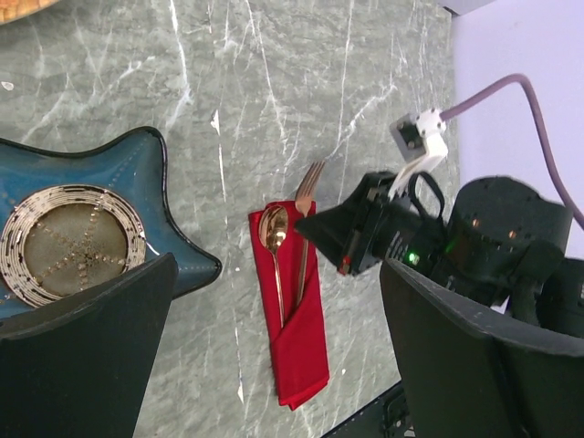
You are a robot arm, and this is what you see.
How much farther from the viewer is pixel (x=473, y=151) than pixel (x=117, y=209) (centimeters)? 49.4 cm
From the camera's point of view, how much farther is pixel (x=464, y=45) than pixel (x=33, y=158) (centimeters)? 54.2 cm
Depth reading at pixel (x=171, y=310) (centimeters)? 35.0 cm
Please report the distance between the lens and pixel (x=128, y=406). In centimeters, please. 10.7 cm
